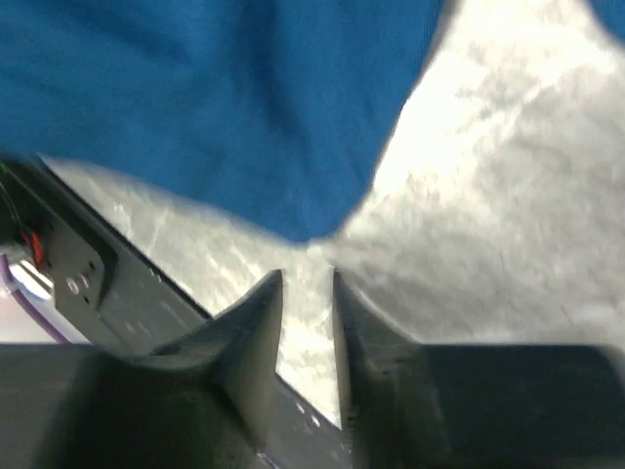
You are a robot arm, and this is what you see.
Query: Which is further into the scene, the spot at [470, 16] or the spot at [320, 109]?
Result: spot at [320, 109]
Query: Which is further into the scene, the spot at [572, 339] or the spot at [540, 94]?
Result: spot at [572, 339]
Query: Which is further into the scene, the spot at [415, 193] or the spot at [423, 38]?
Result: spot at [415, 193]
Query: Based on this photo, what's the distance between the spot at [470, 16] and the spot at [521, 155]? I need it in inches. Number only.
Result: 1.7
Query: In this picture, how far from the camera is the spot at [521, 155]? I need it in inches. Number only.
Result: 4.6
